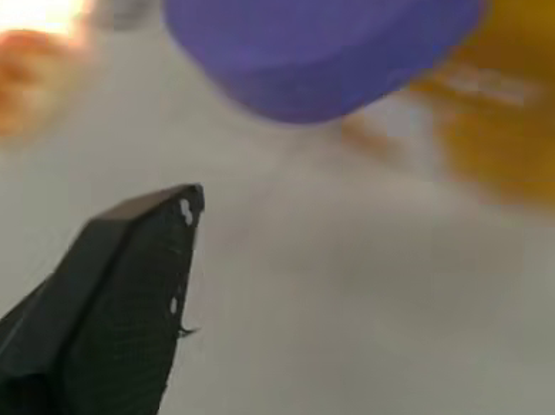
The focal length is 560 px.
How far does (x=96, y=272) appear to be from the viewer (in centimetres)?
7.1

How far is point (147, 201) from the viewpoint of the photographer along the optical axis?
0.298ft

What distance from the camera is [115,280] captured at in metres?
0.071

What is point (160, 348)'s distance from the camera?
0.275 feet

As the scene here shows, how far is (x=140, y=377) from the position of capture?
0.077 metres

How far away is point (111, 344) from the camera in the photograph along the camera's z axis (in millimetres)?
70

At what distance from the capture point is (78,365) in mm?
64
